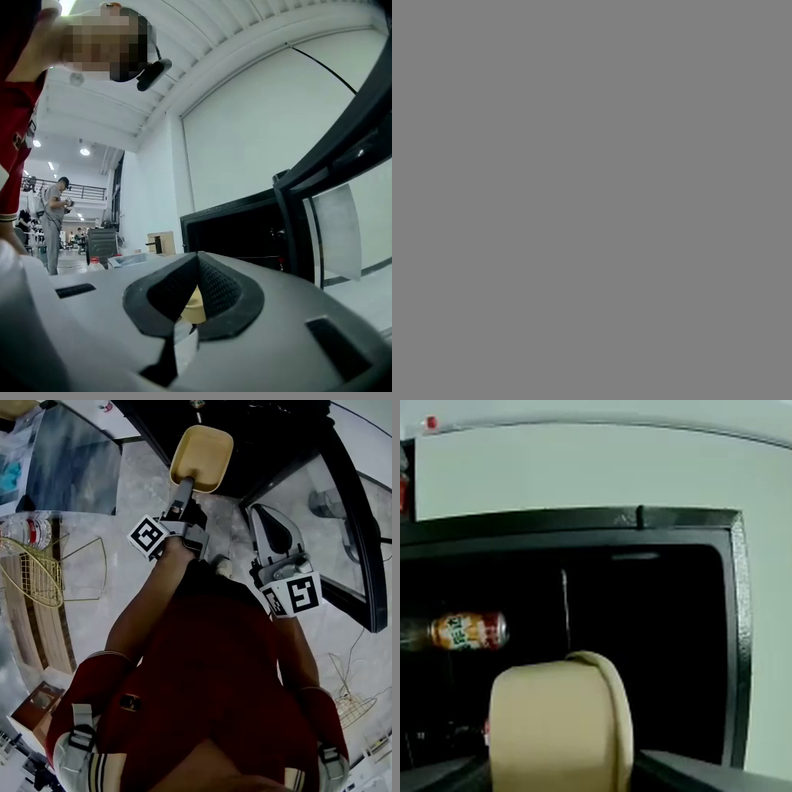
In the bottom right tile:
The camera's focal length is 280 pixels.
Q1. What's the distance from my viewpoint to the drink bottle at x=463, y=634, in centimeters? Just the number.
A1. 39.9

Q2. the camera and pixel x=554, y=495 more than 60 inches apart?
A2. No.

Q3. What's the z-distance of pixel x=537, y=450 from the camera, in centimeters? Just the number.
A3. 78.4

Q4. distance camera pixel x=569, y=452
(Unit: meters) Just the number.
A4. 0.806

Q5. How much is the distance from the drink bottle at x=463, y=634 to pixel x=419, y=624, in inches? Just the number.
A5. 3.2

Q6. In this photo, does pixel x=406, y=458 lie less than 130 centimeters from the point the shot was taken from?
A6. Yes.

